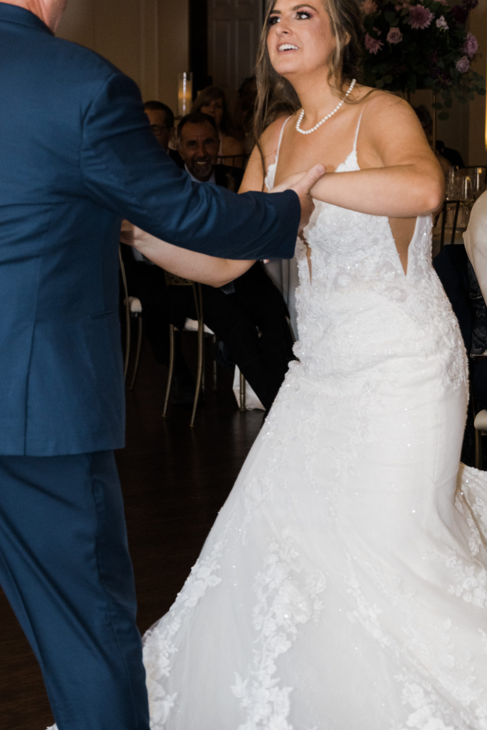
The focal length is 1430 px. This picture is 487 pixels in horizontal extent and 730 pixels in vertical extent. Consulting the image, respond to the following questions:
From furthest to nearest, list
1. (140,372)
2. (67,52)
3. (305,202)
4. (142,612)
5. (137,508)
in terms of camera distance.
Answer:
(140,372) → (137,508) → (142,612) → (305,202) → (67,52)

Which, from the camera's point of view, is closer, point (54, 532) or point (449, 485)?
point (54, 532)

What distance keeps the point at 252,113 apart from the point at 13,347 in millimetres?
7399

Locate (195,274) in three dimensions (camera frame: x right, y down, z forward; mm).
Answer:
(-89, -167, 2639)

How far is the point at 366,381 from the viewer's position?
3.10 m

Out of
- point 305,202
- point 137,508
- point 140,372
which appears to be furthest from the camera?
point 140,372

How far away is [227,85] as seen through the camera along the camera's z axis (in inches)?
496

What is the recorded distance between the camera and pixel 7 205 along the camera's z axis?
211 cm

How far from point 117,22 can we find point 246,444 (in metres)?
5.60

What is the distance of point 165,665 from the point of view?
10.1ft

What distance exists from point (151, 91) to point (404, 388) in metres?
8.24

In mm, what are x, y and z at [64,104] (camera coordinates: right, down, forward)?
(-262, -382, 2084)

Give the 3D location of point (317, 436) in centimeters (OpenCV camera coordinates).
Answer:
(16, 16, 312)

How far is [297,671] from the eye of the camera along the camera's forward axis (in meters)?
2.91

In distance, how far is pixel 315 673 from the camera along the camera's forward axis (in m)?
2.90

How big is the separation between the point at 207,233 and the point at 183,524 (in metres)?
2.70

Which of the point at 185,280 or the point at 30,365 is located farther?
the point at 185,280

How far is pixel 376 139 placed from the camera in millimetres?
3035

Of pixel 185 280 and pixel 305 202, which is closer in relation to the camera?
pixel 305 202

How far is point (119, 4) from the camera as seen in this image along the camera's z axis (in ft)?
34.9

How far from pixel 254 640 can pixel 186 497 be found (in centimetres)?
221

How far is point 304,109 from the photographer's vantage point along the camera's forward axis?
3.22 metres

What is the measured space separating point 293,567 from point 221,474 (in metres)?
2.48
